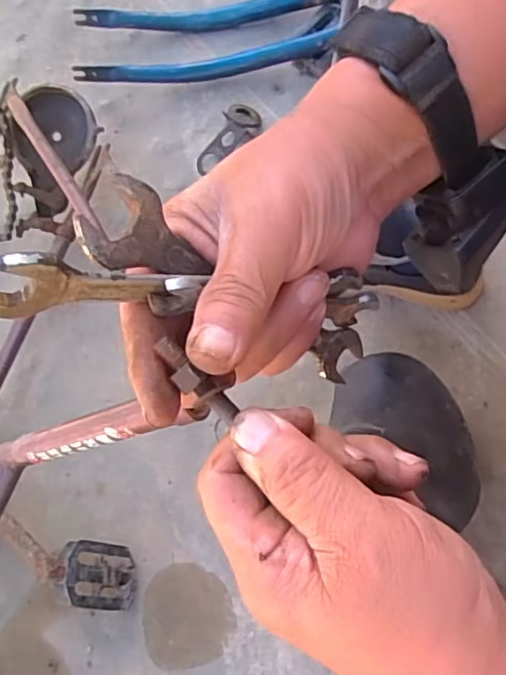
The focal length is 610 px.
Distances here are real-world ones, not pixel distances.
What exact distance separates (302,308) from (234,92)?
0.660 m

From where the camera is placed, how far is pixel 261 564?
0.651ft

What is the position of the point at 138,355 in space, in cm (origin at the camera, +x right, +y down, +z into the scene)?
(-4.1, 0.7, 21.6)

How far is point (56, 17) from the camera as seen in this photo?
0.917m

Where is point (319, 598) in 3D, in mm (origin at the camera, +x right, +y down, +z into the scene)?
(21, 82, 185)

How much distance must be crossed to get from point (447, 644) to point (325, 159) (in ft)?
0.566

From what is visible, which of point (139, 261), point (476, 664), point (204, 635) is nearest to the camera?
point (476, 664)

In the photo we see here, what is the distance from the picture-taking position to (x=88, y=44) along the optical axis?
90.7 cm

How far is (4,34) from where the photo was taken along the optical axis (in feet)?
2.974

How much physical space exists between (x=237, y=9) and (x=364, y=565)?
35.01 inches

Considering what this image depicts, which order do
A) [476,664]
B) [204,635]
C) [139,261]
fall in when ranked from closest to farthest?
[476,664] < [139,261] < [204,635]

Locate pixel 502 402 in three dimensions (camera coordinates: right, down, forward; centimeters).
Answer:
(29.3, 7.9, 71.6)

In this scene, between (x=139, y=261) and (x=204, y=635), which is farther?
(x=204, y=635)

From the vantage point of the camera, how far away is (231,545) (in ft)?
0.677

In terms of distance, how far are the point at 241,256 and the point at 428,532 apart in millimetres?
111

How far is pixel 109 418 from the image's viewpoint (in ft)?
1.563

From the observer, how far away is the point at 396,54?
24.7cm

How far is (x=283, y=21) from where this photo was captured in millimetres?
891

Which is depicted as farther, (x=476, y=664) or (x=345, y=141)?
(x=345, y=141)

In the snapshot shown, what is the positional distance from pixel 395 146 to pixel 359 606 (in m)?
0.175

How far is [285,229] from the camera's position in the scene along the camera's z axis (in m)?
0.219

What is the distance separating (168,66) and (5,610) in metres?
0.720
